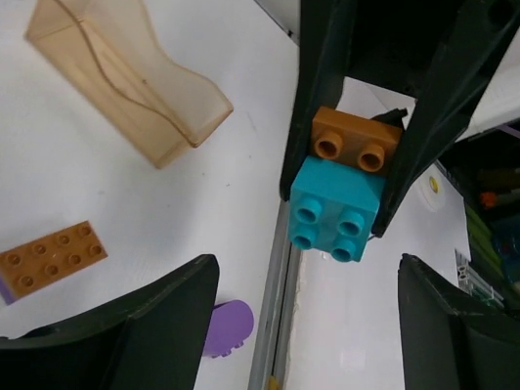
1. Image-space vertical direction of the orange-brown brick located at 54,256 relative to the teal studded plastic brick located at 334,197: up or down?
down
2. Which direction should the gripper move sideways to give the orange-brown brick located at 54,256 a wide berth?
right
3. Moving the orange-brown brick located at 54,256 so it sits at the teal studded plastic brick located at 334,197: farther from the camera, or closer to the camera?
closer
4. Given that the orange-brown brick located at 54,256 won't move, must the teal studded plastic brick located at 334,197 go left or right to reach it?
left
